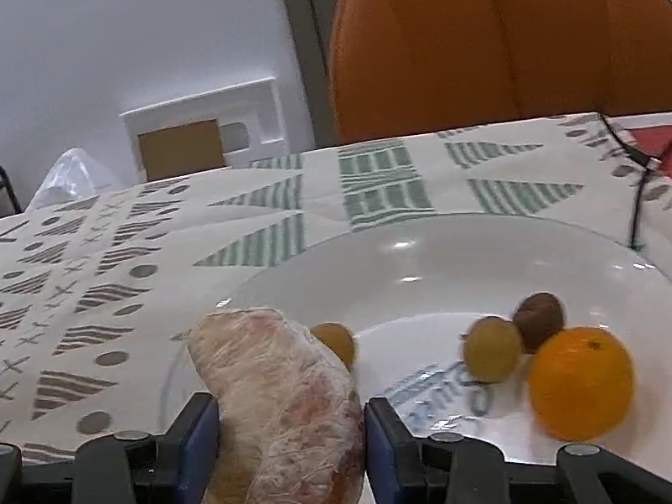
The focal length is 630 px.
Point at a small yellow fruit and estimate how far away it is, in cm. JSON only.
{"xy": [493, 346], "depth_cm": 23.4}
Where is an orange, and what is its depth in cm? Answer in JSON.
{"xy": [581, 376], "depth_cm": 19.6}
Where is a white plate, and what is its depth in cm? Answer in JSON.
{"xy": [409, 285], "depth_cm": 29.5}
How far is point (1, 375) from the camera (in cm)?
32.2
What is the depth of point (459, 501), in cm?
7.6
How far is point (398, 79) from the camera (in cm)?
68.5
